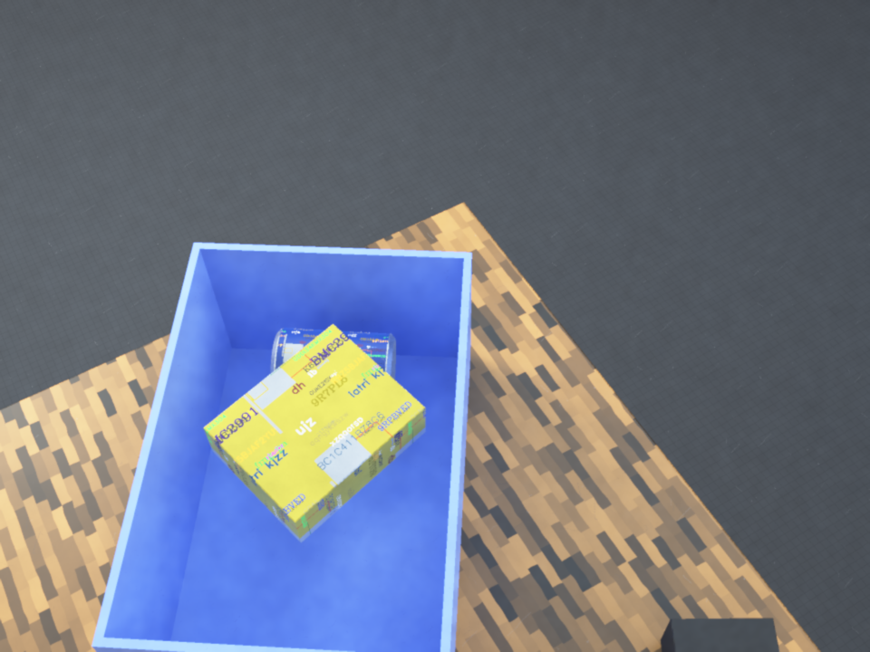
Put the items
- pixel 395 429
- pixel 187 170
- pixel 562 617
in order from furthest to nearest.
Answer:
pixel 187 170 → pixel 562 617 → pixel 395 429

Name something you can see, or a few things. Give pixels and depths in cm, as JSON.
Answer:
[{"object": "box", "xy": [316, 431], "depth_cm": 85.4}]

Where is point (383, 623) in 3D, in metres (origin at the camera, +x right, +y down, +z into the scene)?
(-0.046, 0.266, 0.932)

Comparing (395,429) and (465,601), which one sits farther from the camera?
(465,601)

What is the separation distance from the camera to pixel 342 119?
2451 mm

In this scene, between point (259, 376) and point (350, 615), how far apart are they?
27.7 cm

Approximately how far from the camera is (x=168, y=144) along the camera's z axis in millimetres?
2416

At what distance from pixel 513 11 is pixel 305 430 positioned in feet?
6.697

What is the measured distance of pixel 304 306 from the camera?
3.396 feet

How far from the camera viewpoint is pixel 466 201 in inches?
90.41

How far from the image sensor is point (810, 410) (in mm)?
1976

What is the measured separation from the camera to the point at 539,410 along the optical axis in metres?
1.058

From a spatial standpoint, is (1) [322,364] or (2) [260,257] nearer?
(1) [322,364]

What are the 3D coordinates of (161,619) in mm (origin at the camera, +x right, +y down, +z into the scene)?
(-236, 254, 898)

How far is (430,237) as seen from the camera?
1.192 m

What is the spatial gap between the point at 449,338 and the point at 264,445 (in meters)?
0.279

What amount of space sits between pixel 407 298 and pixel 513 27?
1.786m

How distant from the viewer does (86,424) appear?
3.477 ft
